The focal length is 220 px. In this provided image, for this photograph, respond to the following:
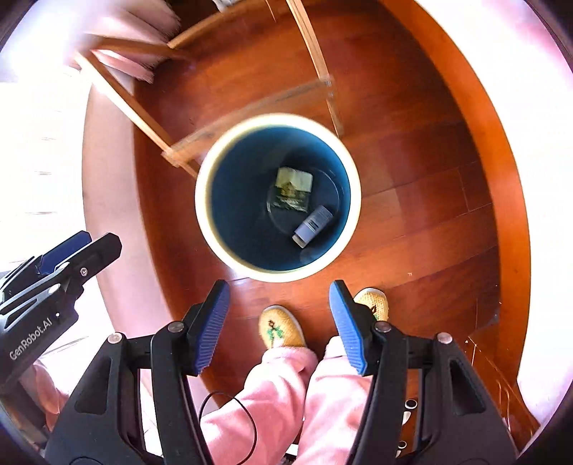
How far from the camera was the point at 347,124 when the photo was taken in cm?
53.2

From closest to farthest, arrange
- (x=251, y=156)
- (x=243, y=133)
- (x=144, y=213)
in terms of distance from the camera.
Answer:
(x=243, y=133) → (x=251, y=156) → (x=144, y=213)

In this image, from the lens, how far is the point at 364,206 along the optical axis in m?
0.531

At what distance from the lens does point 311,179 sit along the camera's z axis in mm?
518

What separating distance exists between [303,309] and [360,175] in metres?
0.394

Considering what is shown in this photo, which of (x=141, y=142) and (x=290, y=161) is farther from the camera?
(x=141, y=142)

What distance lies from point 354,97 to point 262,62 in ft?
1.069

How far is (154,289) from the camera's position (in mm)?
571

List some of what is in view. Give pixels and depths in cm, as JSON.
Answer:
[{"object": "carton", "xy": [293, 190], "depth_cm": 52.5}, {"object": "box", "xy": [312, 225], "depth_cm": 50.4}, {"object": "bin", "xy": [206, 200], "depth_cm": 34.2}]

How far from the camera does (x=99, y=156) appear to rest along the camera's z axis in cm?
46.2

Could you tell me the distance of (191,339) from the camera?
70mm

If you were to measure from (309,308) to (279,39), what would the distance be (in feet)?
2.888

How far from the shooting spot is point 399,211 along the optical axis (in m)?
0.510

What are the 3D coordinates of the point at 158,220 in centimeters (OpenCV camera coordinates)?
(-42.3, -1.0, 66.5)

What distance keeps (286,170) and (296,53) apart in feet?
1.399

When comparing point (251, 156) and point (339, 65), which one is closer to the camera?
point (251, 156)

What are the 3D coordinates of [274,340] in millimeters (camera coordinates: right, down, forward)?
(-22, 317, 535)

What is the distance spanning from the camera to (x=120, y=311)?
0.432 meters
